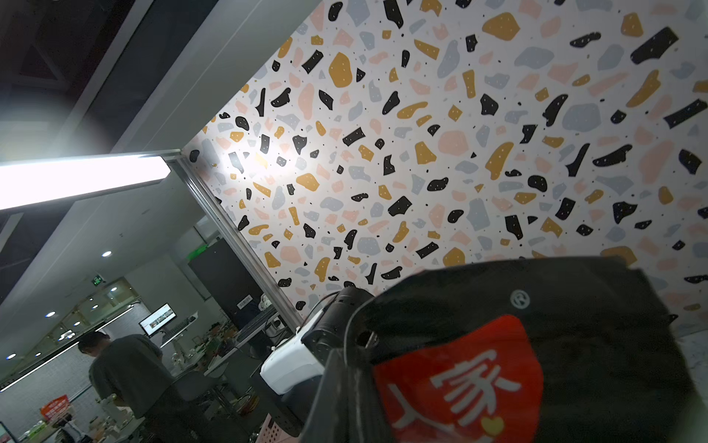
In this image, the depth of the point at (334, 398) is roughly 6.9 centimeters.
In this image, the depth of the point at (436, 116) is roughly 54.2 centimeters.
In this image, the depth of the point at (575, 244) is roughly 54.0 centimeters.
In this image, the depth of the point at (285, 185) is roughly 66.5 centimeters.
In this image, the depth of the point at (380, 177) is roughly 60.8 centimeters.
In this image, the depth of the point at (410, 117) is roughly 55.6 centimeters.
